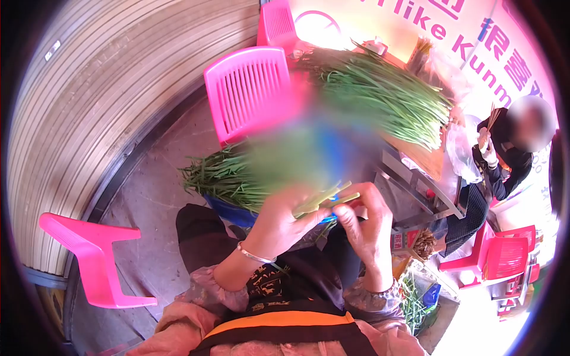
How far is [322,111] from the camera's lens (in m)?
0.549

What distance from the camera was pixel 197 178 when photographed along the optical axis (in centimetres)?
51.6

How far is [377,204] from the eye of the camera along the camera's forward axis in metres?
0.205

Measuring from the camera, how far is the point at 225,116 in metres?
0.568

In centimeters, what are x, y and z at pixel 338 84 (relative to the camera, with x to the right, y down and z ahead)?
(16.9, -29.0, 50.9)

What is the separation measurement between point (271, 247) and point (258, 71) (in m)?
0.518

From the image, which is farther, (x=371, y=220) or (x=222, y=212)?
(x=222, y=212)

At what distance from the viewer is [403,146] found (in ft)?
1.581

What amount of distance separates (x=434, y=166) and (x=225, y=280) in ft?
2.119

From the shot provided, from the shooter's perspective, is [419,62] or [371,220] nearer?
[371,220]

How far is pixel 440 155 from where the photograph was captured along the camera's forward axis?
468 millimetres

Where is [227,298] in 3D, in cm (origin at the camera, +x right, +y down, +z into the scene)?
(-8.3, 17.8, 21.2)

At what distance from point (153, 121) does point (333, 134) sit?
3.365 ft

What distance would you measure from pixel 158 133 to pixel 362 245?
49.59 inches

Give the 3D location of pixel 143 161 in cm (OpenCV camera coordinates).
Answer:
(-90.0, -9.5, 90.2)

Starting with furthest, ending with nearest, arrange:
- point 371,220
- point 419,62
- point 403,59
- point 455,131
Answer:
1. point 403,59
2. point 419,62
3. point 455,131
4. point 371,220

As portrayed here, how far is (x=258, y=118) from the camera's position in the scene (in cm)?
63.3

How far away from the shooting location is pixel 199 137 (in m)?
1.030

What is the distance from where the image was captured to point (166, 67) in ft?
2.323

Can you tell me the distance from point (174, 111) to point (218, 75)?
833 mm

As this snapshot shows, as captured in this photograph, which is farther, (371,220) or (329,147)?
(329,147)

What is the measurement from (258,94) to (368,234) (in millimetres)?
554

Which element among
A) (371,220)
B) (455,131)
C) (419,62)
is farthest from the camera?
(419,62)
